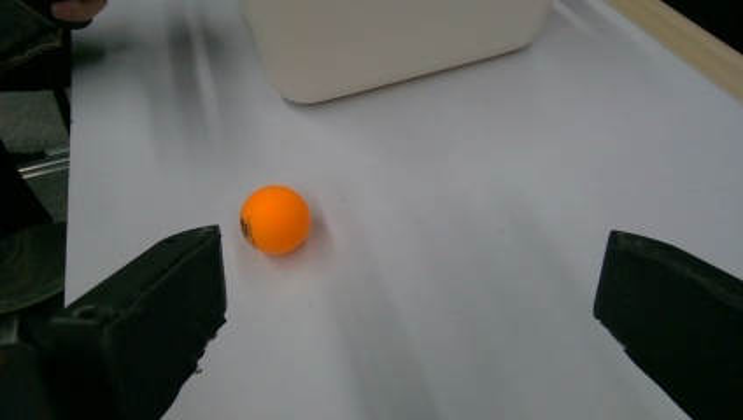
1. Tell me how wide the ball is. Tell me briefly.
Looks like 3.8cm.
